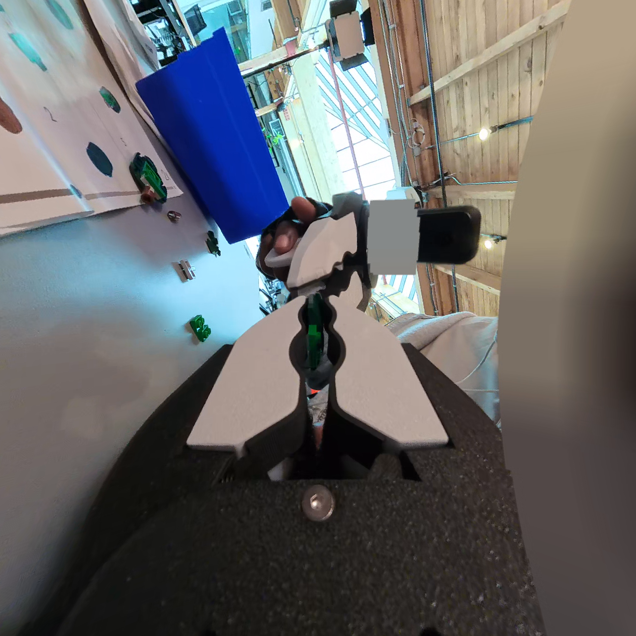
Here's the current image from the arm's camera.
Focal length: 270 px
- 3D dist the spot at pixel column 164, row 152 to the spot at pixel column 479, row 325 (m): 0.44
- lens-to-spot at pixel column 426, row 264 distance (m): 4.48
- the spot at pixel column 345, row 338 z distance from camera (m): 0.10
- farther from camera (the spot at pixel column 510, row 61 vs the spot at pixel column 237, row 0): spot at pixel column 237, row 0
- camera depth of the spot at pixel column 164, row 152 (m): 0.30
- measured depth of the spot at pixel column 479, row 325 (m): 0.36
